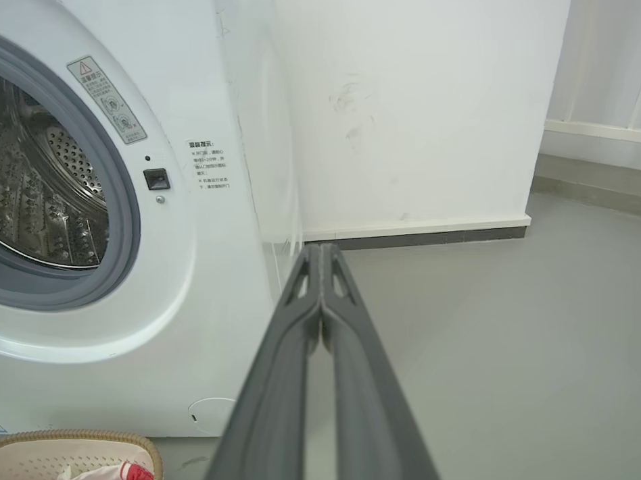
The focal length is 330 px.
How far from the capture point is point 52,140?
698mm

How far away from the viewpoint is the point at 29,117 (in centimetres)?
65.1

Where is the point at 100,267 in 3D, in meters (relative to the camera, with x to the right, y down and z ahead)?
(-0.269, 0.034, 0.401)

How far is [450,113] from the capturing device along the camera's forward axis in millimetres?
871

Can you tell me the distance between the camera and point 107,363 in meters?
0.470

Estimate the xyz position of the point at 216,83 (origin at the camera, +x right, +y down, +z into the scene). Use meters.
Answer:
(-0.090, -0.135, 0.283)

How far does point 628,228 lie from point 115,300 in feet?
4.524

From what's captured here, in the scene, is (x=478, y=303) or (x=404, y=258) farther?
(x=404, y=258)

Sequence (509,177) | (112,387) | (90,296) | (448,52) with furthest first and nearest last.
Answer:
(509,177), (448,52), (112,387), (90,296)

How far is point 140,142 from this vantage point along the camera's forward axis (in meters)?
0.329

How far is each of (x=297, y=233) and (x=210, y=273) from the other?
0.431 meters

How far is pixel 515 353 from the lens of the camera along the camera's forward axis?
68.9 cm

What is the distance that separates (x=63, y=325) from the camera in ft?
1.512

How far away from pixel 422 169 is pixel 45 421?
1004mm

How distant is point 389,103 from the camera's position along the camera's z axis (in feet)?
2.838

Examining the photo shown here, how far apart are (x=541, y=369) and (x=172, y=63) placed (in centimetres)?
78.4

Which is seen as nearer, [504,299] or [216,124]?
[216,124]

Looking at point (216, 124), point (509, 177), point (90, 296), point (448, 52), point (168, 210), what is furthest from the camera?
point (509, 177)

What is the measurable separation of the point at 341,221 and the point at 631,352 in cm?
74.0

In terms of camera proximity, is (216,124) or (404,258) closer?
(216,124)

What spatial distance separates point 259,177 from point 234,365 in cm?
27.1

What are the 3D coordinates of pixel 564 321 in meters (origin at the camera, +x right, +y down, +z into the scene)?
(0.551, 0.183, 0.747)

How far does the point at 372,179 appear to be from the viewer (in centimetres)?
97.1
